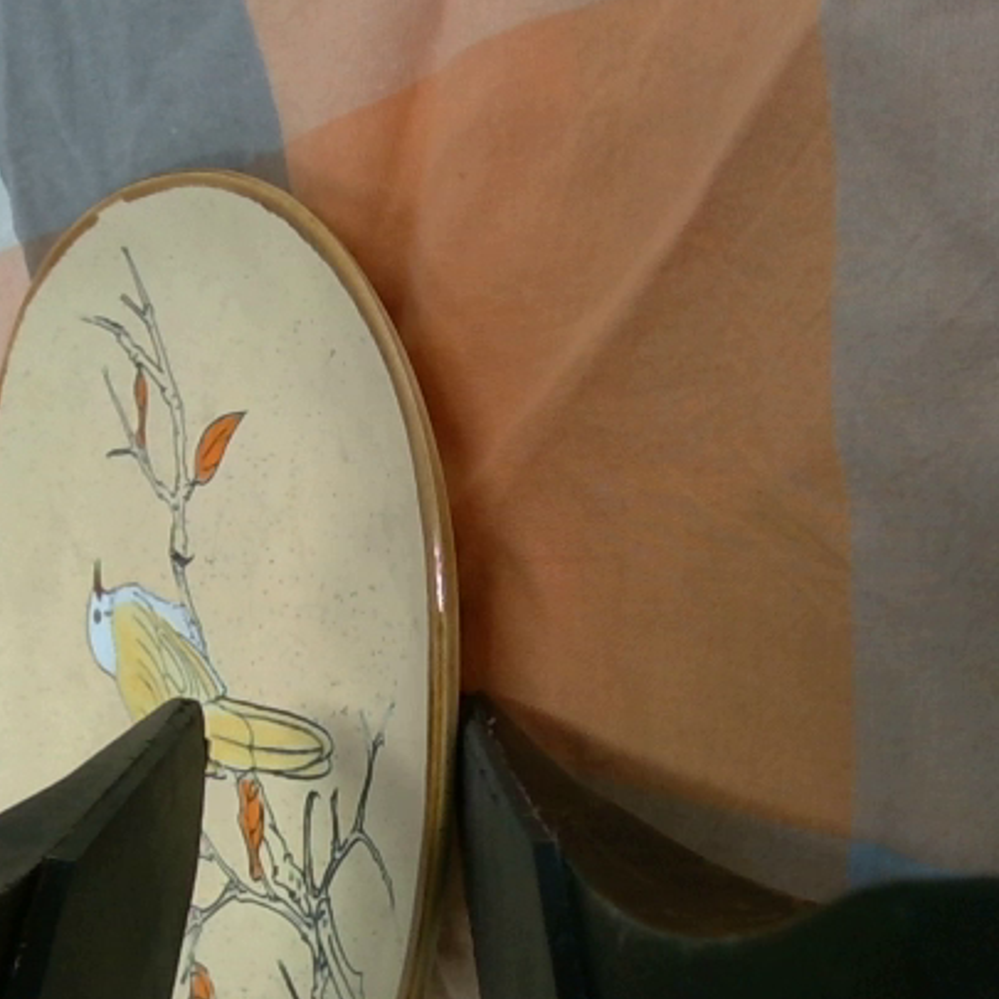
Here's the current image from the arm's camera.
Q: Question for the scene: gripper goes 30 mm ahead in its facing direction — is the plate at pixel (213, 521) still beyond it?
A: Yes.
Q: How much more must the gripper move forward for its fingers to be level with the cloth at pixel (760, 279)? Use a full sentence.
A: The remaining forward travel before the fingers are even with the cloth at pixel (760, 279) is 1.5 cm.
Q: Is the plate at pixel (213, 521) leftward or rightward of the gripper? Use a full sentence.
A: With respect to the fingers, the plate at pixel (213, 521) is located on the left.
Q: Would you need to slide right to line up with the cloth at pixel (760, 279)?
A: Yes.
